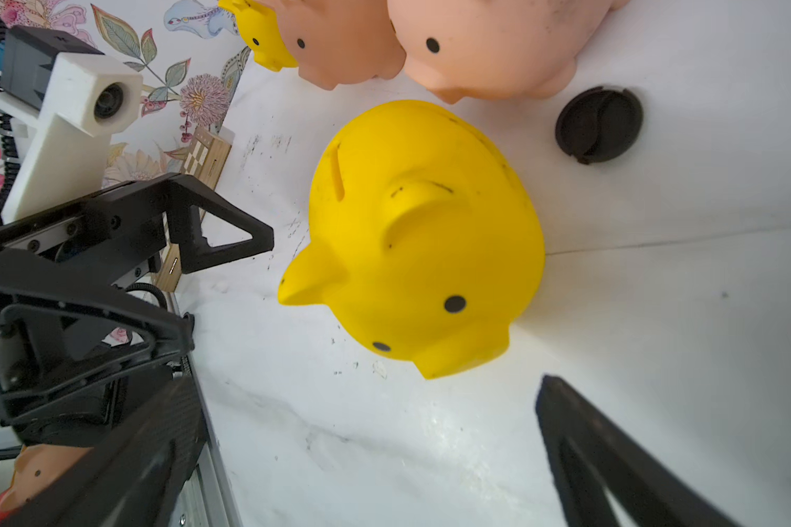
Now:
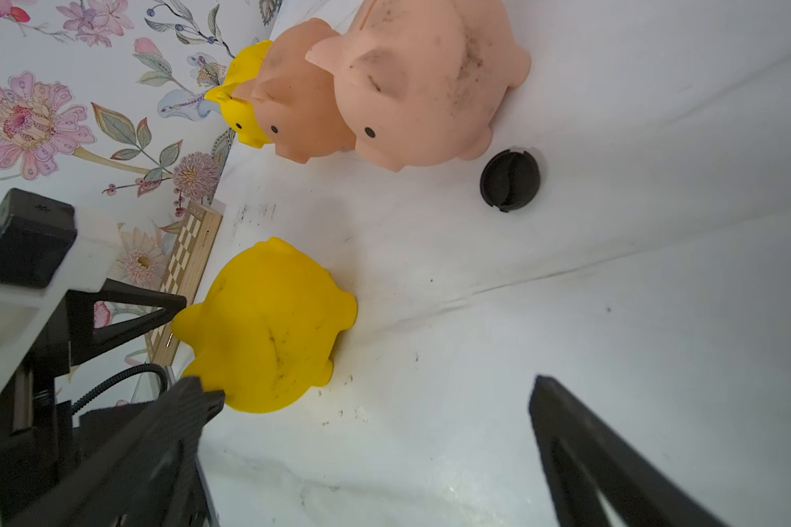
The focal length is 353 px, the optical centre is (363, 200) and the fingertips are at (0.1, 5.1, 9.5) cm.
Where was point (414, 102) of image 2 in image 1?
[503, 4]
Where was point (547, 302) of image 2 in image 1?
[635, 276]
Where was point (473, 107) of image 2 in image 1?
[574, 22]
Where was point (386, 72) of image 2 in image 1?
out of view
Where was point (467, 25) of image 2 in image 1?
out of view
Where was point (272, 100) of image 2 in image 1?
[302, 4]
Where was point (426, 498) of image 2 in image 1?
[452, 468]
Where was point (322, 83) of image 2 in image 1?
out of view
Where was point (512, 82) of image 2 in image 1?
[616, 1]
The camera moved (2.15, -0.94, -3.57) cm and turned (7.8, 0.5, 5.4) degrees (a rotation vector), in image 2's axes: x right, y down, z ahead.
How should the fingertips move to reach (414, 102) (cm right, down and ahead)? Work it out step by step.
Match in image 1: (503, 4)
Lens distortion: small
With the camera's turn undone = (503, 4) rotated by (-7.8, -0.5, -5.4) degrees = (475, 52)
Shift in x = 475 - 414 = 61 px
Pixels from centre = 475 - 363 = 112 px
Depth = (focal length × move right - pixels from centre × move ahead) / shift = (353 × 2.15 - 112 × (-3.57)) / 61 = (758.95 - (-399.84)) / 61 = 1158.79 / 61 = 19.0 cm
Right of the camera ≈ 2.7 cm
Down from the camera ≈ -4.9 cm
Offset = (right, down, depth) - fingertips = (2.7, -4.9, 19.0) - (0.1, 5.1, 9.5) = (2.6, -10.0, 9.5) cm
If I closed now, would that point be between the fingertips? no
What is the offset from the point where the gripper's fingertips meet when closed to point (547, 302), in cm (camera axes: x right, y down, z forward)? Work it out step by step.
Match in image 1: (635, 276)
Lens distortion: small
With the camera's turn undone = (635, 276) rotated by (-7.8, -0.5, -5.4) degrees = (648, 300)
Shift in x = 648 - 547 = 101 px
Pixels from centre = 648 - 363 = 285 px
Depth = (focal length × move right - pixels from centre × move ahead) / shift = (353 × 2.15 - 285 × (-3.57)) / 101 = (758.95 - (-1017.45)) / 101 = 1776.4 / 101 = 17.6 cm
Right of the camera ≈ 9.2 cm
Down from the camera ≈ 4.8 cm
Offset = (right, down, depth) - fingertips = (9.2, 4.8, 17.6) - (0.1, 5.1, 9.5) = (9.1, -0.3, 8.1) cm
If I closed now, would that point be between the fingertips? no
